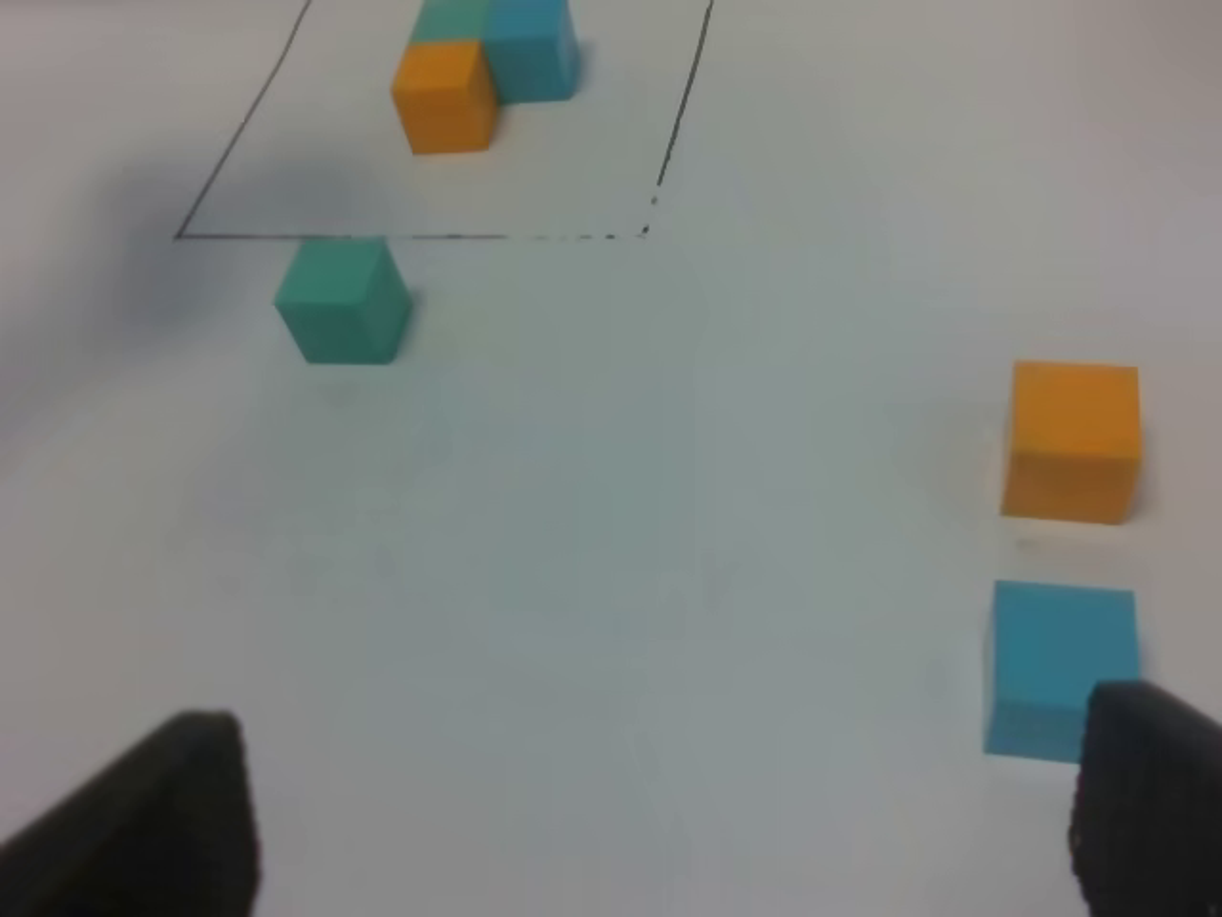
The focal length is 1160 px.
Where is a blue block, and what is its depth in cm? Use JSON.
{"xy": [1062, 639], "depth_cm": 33.4}
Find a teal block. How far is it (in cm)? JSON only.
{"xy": [340, 300], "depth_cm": 46.1}
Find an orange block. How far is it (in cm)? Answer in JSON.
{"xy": [1075, 411], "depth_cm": 37.4}
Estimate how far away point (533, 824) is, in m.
0.351
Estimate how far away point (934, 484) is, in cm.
40.9
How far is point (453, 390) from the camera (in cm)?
46.9
